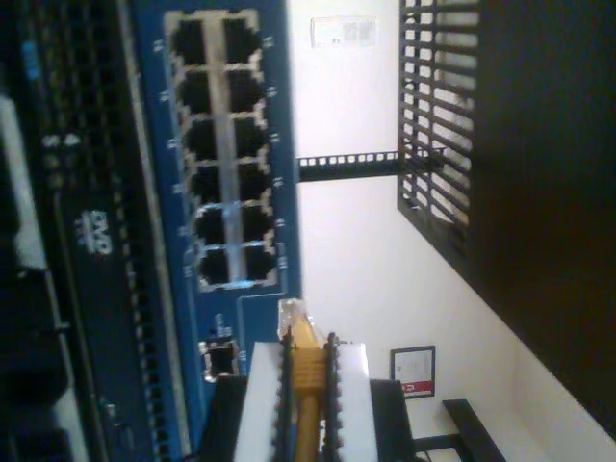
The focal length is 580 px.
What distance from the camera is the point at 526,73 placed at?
33.4 cm

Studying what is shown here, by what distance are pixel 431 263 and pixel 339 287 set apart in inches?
19.02

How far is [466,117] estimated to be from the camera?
0.423m

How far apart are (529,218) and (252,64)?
23.1 cm

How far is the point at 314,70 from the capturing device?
2.161 meters

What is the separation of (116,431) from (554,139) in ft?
0.831

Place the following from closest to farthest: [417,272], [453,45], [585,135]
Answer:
[585,135], [453,45], [417,272]

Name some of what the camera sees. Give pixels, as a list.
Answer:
- cable [306,361]

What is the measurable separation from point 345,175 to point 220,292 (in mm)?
683

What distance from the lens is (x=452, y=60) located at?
1.440ft

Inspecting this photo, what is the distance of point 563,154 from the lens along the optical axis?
307 millimetres

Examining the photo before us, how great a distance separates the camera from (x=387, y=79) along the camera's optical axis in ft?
7.107

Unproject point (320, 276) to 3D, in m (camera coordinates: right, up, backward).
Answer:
(0.030, -0.241, -2.965)

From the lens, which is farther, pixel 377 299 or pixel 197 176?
pixel 377 299

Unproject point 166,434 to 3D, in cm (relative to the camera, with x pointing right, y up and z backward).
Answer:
(-5.1, -7.0, -20.1)

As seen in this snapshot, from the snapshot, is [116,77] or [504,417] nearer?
[116,77]

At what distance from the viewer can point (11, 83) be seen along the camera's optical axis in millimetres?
153

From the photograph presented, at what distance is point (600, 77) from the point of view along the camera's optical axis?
0.894 feet
